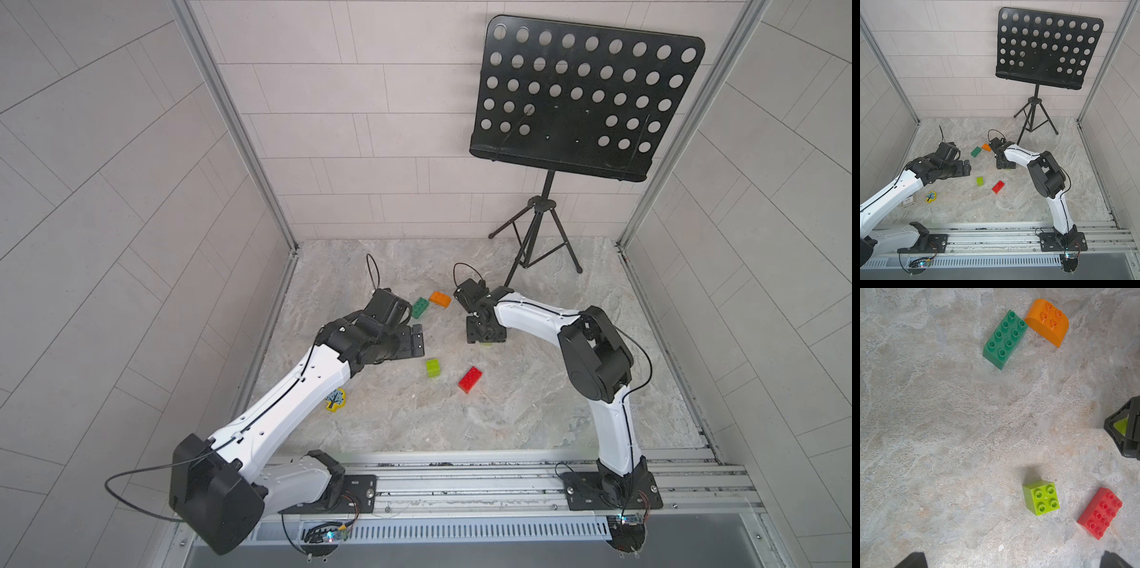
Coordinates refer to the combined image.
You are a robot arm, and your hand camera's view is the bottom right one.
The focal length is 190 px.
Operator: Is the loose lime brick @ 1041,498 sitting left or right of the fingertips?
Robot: Right.
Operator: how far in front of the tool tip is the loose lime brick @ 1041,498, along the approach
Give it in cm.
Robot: 11.4 centimeters.
